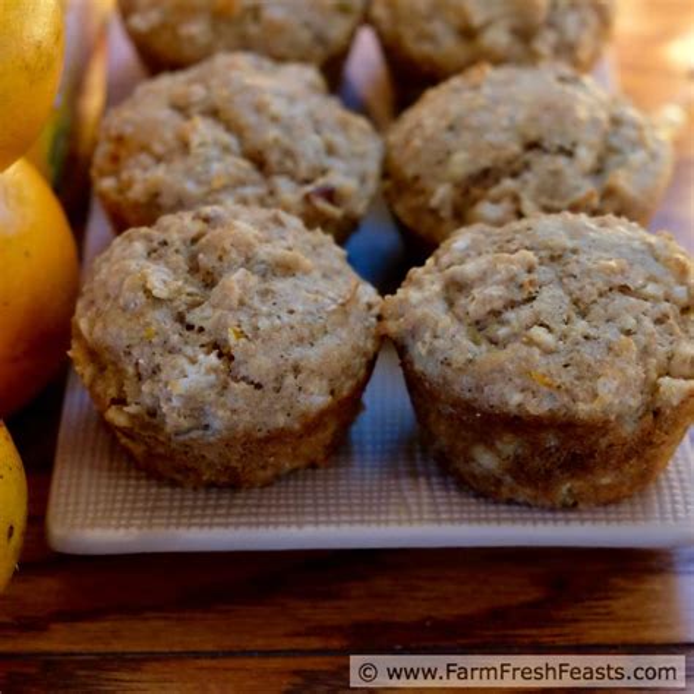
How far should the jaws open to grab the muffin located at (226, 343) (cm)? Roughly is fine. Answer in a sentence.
I'd say 7 centimeters.
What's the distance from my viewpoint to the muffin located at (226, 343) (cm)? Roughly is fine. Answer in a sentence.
The camera is 34 centimeters from the muffin located at (226, 343).
